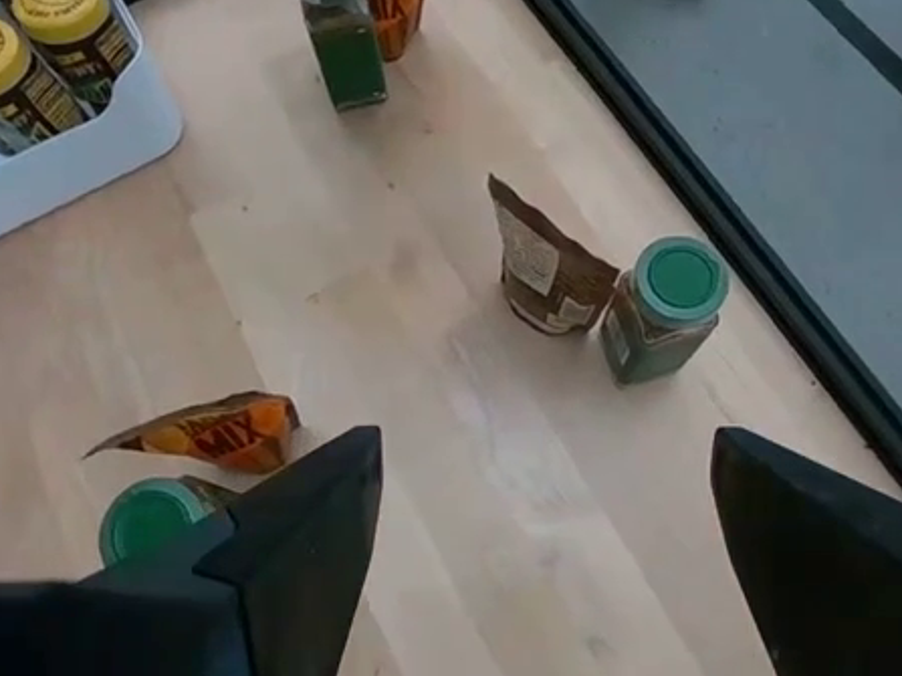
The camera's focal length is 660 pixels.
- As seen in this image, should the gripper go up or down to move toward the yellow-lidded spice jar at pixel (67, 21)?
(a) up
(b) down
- (a) up
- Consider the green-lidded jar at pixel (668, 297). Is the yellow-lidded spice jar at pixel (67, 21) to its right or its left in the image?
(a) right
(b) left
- (b) left
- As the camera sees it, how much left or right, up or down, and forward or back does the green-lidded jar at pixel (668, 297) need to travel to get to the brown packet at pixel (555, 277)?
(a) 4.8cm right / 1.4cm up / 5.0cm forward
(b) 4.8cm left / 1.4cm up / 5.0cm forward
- (b) 4.8cm left / 1.4cm up / 5.0cm forward
